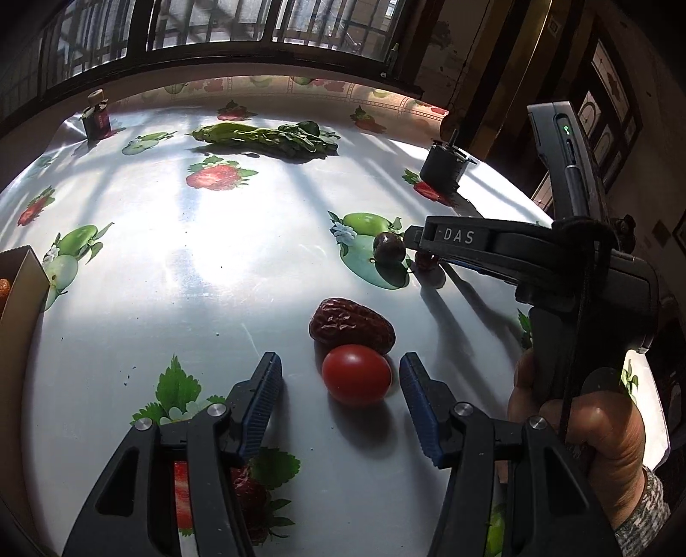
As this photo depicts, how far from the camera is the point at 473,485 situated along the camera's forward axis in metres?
0.04

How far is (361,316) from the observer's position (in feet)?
0.43

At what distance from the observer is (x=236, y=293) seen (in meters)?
0.15

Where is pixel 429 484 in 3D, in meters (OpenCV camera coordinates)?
(0.045, 0.100, 0.101)

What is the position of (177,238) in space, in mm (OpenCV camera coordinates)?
(-119, -37, 163)

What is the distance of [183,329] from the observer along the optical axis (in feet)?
0.41

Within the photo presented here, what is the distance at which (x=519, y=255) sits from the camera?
3.35 inches

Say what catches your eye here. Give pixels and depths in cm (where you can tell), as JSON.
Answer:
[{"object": "plum", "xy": [388, 248], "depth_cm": 18.5}, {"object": "cardboard box", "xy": [22, 274]}, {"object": "small jar", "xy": [97, 120]}, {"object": "red cherry tomato", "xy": [356, 375], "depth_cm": 10.6}, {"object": "wrinkled red date", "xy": [351, 325], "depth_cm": 12.7}]

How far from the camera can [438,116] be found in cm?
50.1

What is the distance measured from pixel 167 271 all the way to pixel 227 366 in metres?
0.08

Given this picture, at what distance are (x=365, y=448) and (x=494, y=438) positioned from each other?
70mm

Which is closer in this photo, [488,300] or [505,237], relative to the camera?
[505,237]

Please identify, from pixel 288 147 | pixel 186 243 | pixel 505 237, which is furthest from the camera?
pixel 288 147

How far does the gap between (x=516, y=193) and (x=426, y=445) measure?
0.45m

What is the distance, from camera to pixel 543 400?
0.303 ft

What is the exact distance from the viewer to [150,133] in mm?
286

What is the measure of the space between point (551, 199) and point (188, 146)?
3.13 metres

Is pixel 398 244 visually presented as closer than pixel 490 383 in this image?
No
